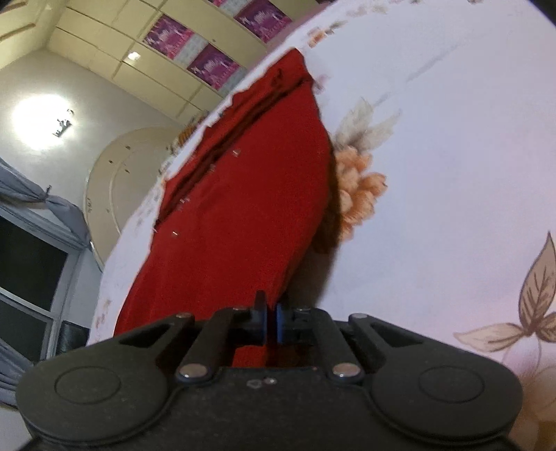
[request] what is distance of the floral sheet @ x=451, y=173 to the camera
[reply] 13.3 centimetres
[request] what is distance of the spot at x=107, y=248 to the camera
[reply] 136.7 centimetres
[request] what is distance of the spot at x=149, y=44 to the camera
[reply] 187.4 centimetres
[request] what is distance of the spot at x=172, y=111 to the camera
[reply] 255.8 centimetres
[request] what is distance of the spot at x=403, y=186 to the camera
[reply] 16.0 centimetres
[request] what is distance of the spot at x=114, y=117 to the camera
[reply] 194.8 centimetres
